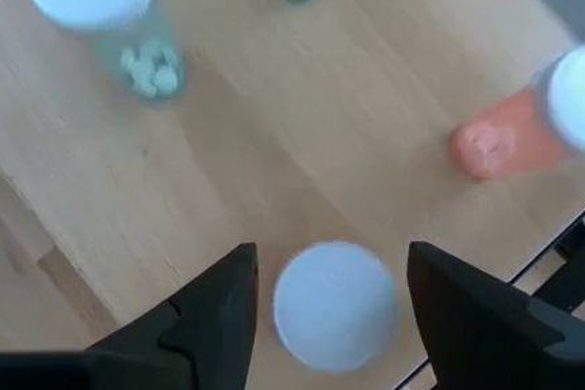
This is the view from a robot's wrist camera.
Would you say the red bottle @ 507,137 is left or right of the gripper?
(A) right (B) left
(A)

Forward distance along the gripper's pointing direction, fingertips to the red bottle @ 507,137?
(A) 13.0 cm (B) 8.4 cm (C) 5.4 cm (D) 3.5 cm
(D)

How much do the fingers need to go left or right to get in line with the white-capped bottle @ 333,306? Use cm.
Left by 0.3 cm

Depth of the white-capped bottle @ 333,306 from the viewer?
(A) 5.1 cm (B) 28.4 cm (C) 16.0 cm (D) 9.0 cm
(D)

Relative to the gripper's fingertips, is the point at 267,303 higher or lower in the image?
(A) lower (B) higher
(A)

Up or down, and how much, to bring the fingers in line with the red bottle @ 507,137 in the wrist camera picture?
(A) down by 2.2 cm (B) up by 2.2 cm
(B)

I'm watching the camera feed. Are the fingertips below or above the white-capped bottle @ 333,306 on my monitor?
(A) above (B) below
(A)

